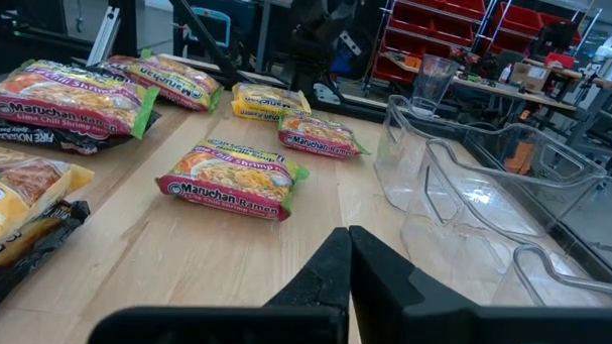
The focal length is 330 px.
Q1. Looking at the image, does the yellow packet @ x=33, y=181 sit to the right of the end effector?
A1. no

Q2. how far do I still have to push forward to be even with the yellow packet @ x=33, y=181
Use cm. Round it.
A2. approx. 10cm

